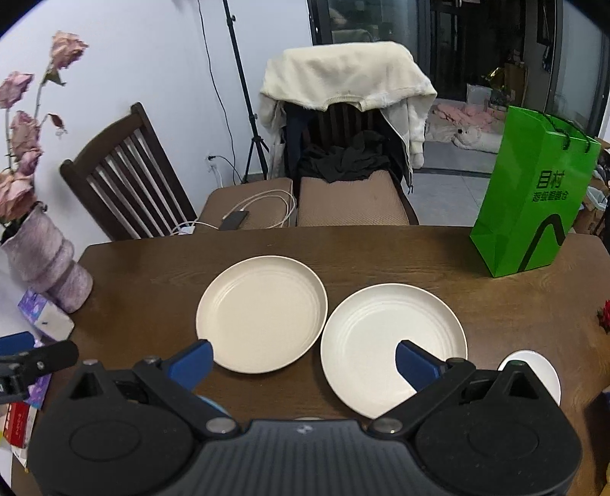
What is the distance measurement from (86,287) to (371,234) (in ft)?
2.027

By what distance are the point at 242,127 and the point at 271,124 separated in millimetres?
479

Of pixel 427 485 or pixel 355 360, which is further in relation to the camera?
pixel 355 360

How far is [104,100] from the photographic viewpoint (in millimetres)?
592

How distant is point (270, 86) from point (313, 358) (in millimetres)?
941

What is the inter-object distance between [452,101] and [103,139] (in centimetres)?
343.6

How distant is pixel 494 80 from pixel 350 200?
3.264m

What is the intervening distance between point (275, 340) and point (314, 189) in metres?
0.763

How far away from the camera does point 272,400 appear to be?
13.67 inches

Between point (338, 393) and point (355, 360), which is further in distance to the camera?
point (355, 360)

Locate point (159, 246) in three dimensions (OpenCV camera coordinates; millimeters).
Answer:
(-323, -66, 564)

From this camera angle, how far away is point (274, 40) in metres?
1.083

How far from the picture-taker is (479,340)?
1.168 feet

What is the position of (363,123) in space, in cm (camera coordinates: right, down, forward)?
(23.1, -61.4, 101.2)

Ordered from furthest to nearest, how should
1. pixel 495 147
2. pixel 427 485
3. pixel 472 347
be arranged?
1. pixel 495 147
2. pixel 472 347
3. pixel 427 485

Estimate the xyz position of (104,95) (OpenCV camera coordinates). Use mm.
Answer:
(-637, -571, 586)

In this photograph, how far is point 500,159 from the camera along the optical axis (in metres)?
0.328

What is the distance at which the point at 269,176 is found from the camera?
121.2 cm

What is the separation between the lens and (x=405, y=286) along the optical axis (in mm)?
398

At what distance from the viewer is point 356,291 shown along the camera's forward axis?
0.437 meters

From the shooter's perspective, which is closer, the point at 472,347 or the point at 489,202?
the point at 472,347

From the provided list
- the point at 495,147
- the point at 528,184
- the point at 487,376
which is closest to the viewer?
the point at 487,376

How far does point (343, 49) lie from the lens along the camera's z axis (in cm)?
78.8
